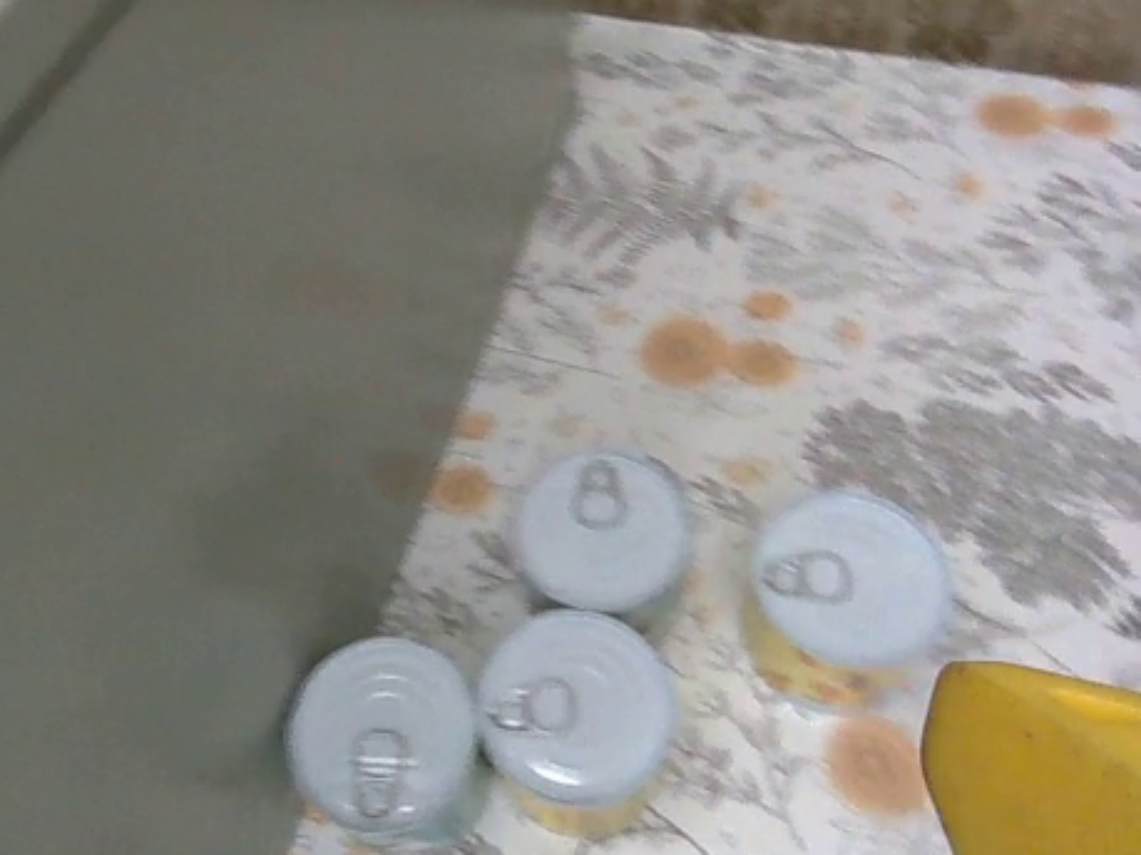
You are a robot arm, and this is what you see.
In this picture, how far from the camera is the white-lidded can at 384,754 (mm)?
around 372 millimetres
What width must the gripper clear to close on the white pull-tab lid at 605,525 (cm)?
around 7.5 centimetres
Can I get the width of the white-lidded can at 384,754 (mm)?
around 74 millimetres
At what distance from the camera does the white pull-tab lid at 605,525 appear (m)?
around 0.415 metres
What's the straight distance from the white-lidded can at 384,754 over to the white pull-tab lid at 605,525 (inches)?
around 5.1 inches
